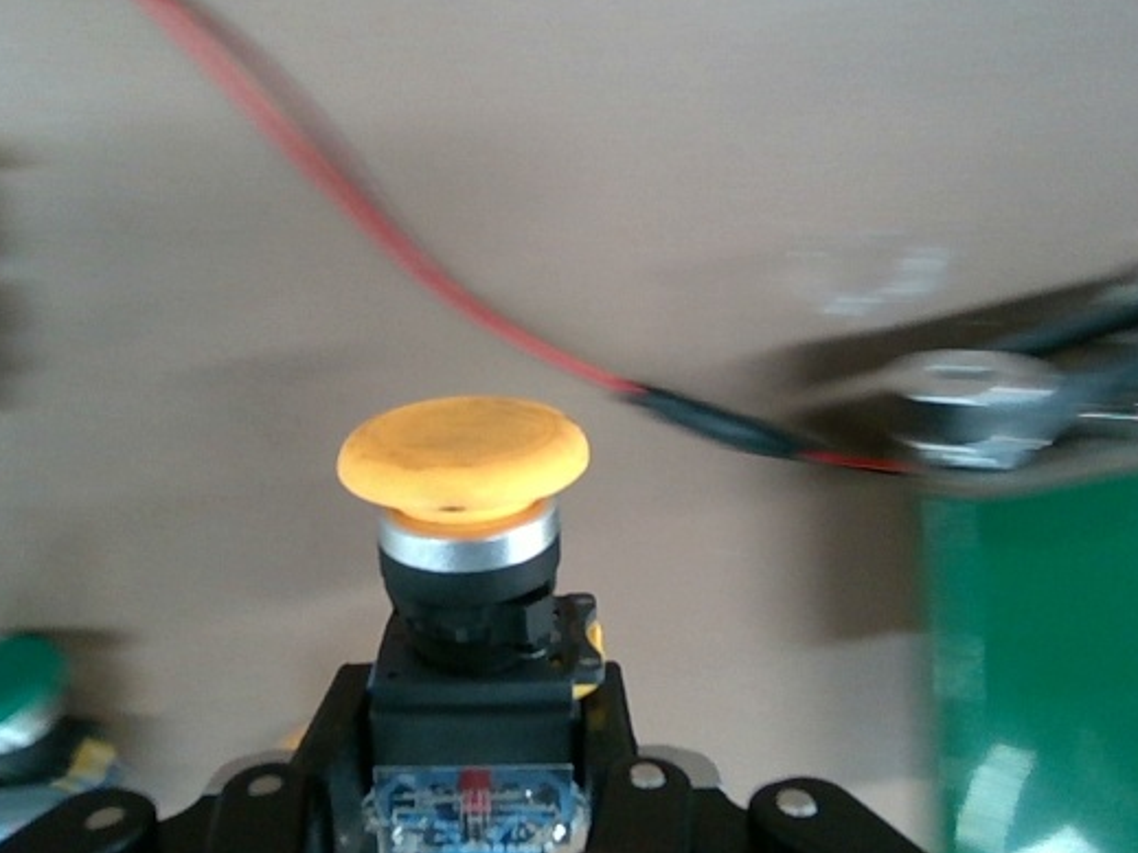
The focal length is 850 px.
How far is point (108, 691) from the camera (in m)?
0.291
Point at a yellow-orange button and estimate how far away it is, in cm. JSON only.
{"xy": [446, 461], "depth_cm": 12.9}
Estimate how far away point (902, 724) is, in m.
0.317
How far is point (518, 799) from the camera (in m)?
0.138
